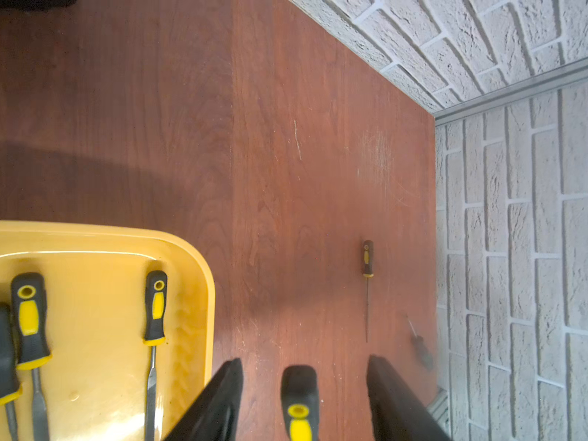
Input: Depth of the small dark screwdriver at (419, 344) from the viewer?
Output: 57.7 cm
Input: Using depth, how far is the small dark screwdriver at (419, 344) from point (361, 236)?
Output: 34.3 cm
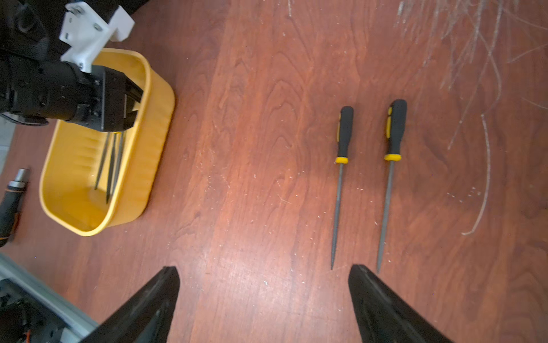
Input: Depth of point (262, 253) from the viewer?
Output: 24.5 cm
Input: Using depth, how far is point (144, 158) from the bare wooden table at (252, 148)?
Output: 15.6 cm
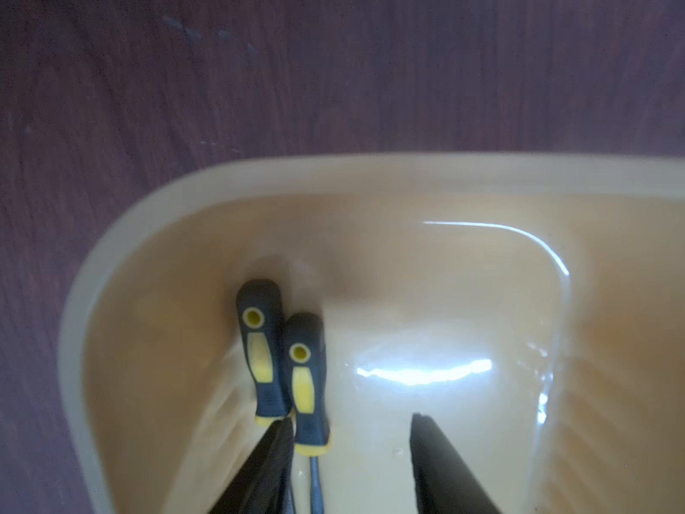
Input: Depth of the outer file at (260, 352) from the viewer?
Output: 11.6 cm
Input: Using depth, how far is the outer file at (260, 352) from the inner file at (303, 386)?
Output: 2.2 cm
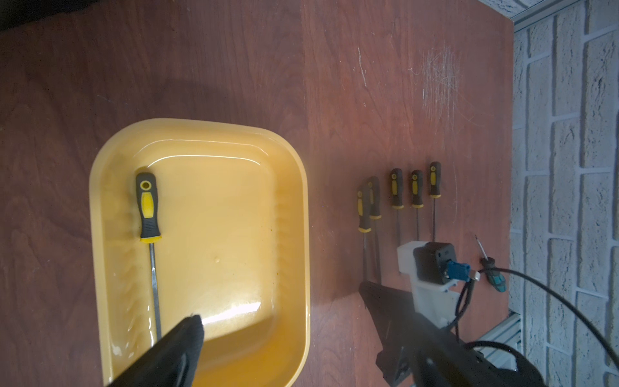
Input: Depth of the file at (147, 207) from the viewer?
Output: 20.1 cm
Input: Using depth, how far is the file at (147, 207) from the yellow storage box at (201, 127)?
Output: 8.9 cm
